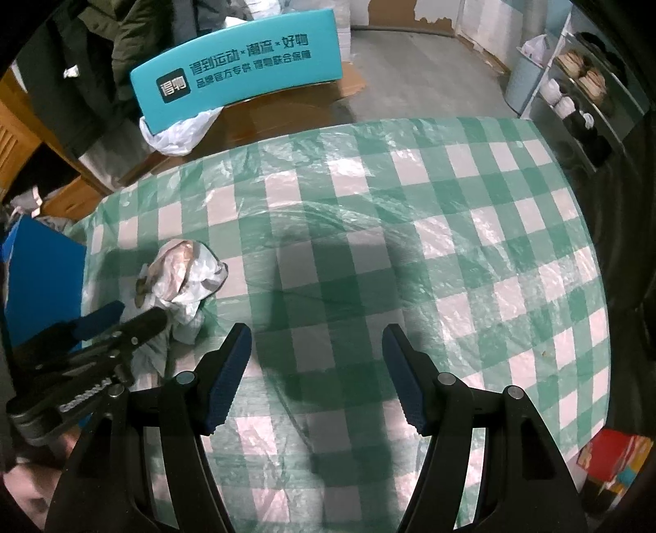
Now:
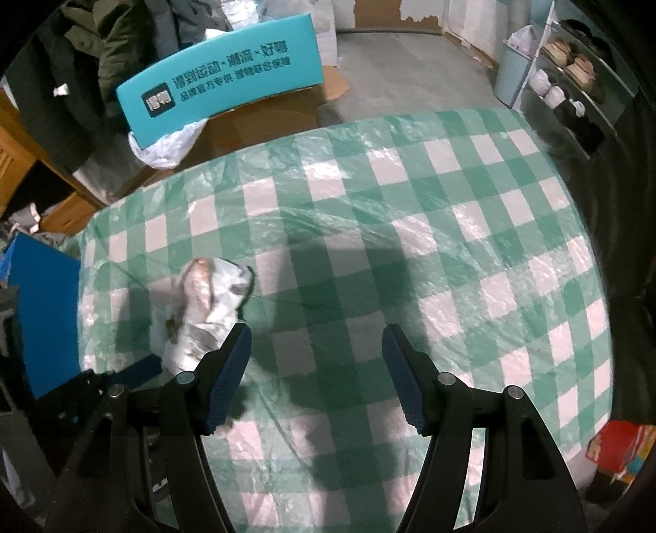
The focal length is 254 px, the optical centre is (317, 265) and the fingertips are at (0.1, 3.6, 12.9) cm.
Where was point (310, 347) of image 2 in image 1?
[329, 343]
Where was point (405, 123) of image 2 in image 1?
[427, 125]
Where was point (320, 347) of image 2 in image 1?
[338, 343]
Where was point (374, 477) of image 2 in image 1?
[377, 475]
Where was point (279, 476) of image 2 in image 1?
[292, 472]
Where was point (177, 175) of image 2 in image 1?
[195, 162]
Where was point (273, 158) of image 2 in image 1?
[297, 151]
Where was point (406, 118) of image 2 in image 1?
[429, 121]
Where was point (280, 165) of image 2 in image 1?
[303, 159]
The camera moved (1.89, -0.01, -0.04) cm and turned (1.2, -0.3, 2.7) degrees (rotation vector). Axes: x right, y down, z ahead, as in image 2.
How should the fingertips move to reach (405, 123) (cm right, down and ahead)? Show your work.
Same point in image 1: (427, 125)
Lens distortion: too large to triangulate
Depth by eye ~ 21.3 cm
Right of the camera ~ 8.7 cm
Down from the camera ~ -14.2 cm
From the fingertips = (right, down, depth) - fingertips = (8.7, -14.2, 21.3) - (0.1, 3.6, 12.9) = (8.6, -17.8, 8.4) cm
Between the fingers? no
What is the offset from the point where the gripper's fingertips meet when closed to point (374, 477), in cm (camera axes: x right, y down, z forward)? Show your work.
Same point in image 1: (377, 475)
Lens distortion: too large to triangulate
Depth by eye ~ 14.2 cm
Right of the camera ~ 4.4 cm
Down from the camera ~ 16.5 cm
From the fingertips = (right, down, depth) - fingertips = (4.4, 16.5, 14.2) - (0.1, 3.6, 12.9) = (4.3, 12.9, 1.3) cm
Between the fingers? no
